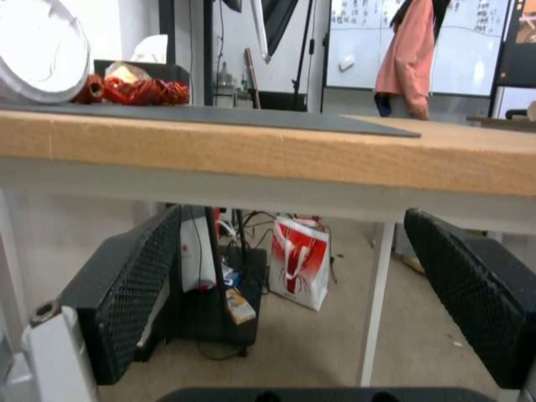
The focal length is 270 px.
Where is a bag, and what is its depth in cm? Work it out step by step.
Location: (300, 242)
Opposite edges: (271, 261), (328, 266)
Size in pixels = sqrt((328 - 271)**2 + (266 - 261)**2) = 57 px
Physical size ~ 29.9 cm
Depth = focal length * physical size / size in pixels = 270 * 29.9 / 57 = 141.6 cm
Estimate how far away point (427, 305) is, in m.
1.475
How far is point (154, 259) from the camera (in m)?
0.093
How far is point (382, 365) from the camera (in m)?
1.110
